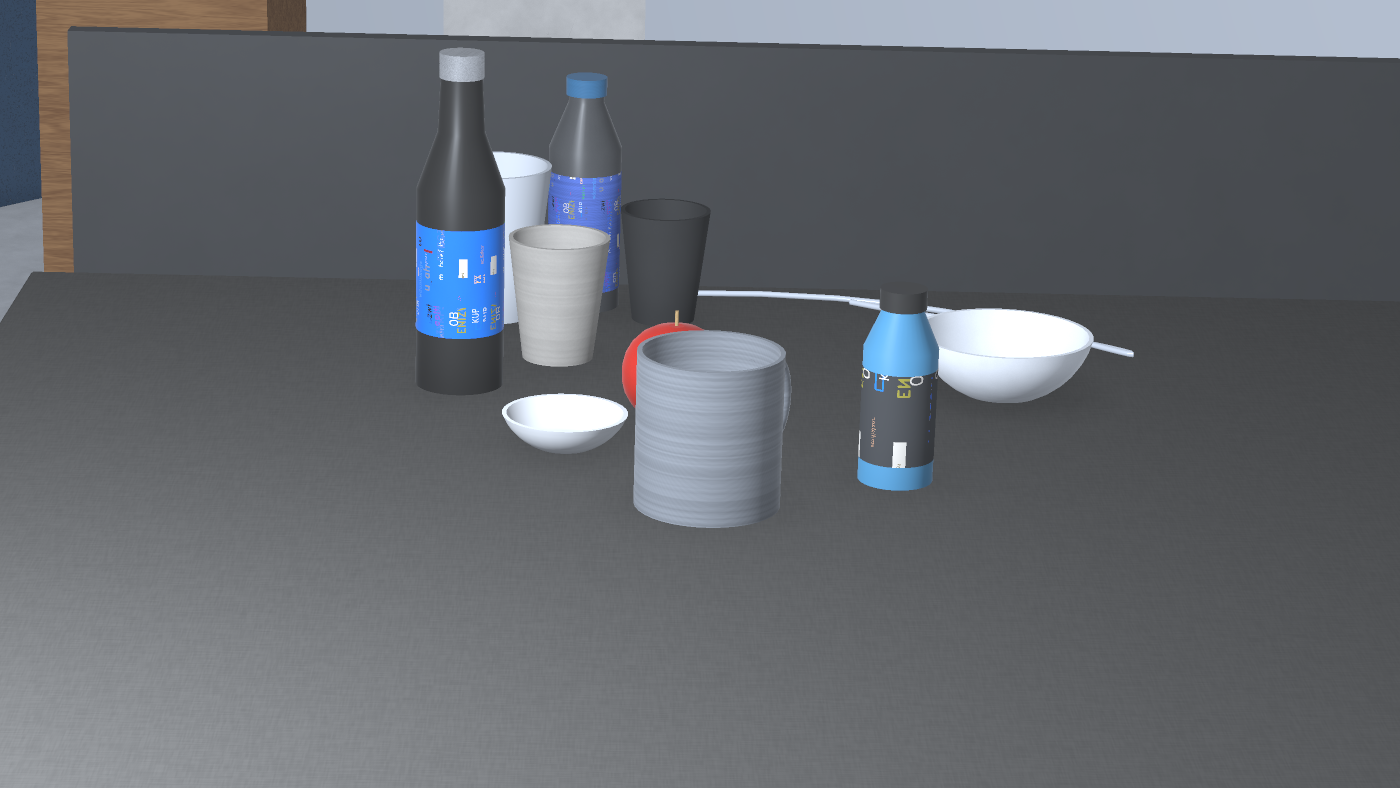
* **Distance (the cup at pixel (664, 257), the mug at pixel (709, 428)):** 0.43 m
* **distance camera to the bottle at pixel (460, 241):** 2.24 m
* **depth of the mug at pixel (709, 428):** 2.01 m
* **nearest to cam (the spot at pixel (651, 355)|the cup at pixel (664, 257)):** The spot at pixel (651, 355)
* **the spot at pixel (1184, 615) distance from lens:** 1.92 m
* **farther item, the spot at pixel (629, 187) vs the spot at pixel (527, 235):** The spot at pixel (629, 187)
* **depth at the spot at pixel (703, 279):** 2.83 m
